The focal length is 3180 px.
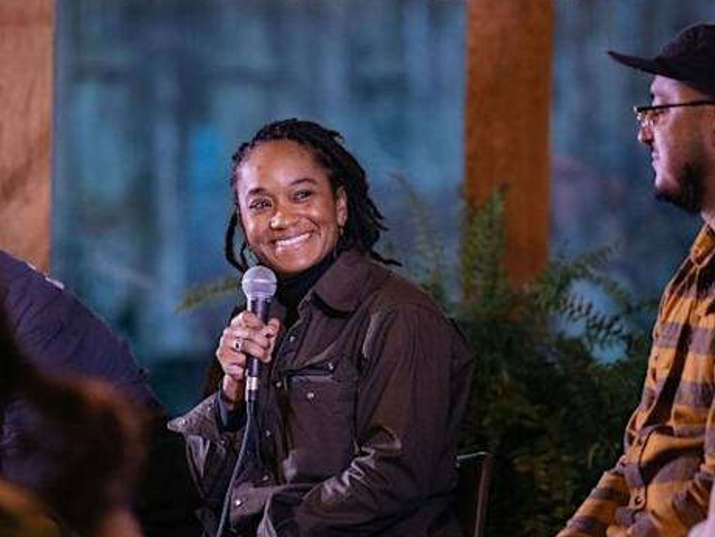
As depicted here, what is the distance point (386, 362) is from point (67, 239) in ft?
14.2

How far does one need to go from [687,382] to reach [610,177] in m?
5.34

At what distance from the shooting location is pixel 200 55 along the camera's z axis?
35.6 feet

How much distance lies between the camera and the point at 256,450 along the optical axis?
6.83 metres

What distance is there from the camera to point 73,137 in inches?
423

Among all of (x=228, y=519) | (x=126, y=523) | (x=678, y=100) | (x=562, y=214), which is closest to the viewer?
(x=126, y=523)

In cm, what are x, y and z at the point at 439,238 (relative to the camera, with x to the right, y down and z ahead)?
(24, -9, 925)

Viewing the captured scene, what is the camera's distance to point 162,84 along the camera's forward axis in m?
10.8

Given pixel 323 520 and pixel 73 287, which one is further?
pixel 73 287

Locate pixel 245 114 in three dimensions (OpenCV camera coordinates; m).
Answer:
(-0.38, -0.53, 10.83)

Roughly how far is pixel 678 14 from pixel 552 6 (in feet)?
2.62

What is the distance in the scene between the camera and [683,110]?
583cm

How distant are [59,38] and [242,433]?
4061mm

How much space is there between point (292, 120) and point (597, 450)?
1651 mm

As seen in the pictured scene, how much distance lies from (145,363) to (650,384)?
511 cm

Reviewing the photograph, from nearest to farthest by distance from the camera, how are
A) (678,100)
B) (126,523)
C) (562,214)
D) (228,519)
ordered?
(126,523) < (678,100) < (228,519) < (562,214)

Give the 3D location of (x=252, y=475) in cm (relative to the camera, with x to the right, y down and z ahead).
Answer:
(-23, 44, 683)

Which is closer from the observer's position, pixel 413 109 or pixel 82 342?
pixel 82 342

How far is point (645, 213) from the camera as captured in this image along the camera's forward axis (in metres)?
10.8

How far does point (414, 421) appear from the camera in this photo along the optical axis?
6489mm

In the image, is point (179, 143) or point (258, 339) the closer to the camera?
point (258, 339)

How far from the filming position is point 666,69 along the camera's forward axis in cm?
586

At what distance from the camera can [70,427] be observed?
369cm
